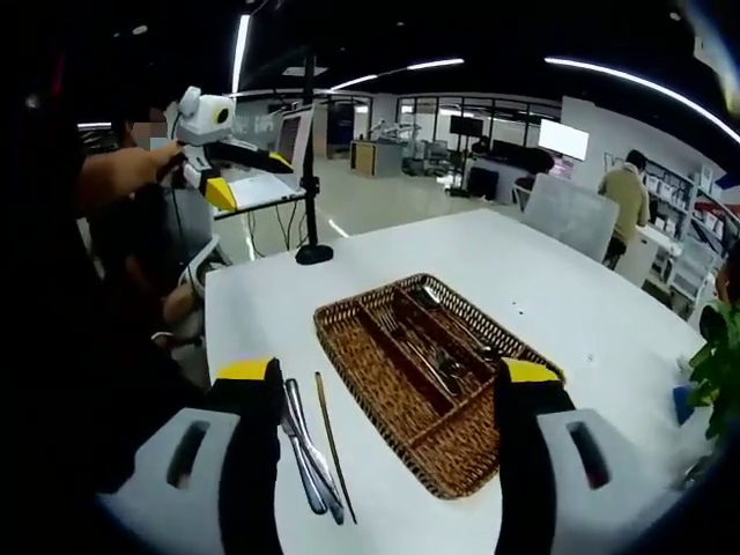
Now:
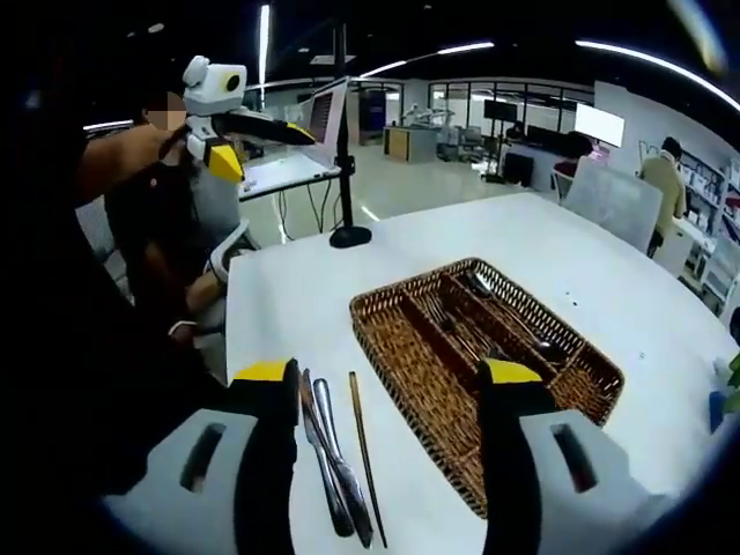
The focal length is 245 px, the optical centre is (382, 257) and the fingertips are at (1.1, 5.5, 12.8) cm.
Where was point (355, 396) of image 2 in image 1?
[320, 392]
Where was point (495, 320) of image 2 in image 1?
[440, 328]
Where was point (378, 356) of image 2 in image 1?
[337, 357]
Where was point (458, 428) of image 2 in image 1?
[409, 418]
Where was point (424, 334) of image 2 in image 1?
[378, 340]
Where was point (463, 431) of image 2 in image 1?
[413, 421]
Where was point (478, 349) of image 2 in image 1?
[426, 353]
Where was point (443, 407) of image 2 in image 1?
[395, 401]
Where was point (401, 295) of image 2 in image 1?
[358, 307]
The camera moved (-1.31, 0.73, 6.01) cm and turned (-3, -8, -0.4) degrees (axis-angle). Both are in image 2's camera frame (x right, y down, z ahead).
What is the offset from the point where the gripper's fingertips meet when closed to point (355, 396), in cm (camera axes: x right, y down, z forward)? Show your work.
Match in image 1: (320, 392)
Lens distortion: too large to triangulate
Estimated depth ≈ 26.3 cm
Right of the camera ≈ -3.3 cm
Down from the camera ≈ 17.1 cm
Offset = (right, down, depth) - fingertips = (-3.3, 17.1, 26.3) - (1.1, 5.5, 12.8) = (-4.4, 11.6, 13.5) cm
Between the fingers? no
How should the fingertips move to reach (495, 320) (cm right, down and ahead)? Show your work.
Match in image 1: (440, 328)
Lens distortion: too large to triangulate
Estimated depth ≈ 31.3 cm
Right of the camera ≈ 16.0 cm
Down from the camera ≈ 9.0 cm
Offset = (right, down, depth) - fingertips = (16.0, 9.0, 31.3) - (1.1, 5.5, 12.8) = (14.9, 3.5, 18.5) cm
Between the fingers? no
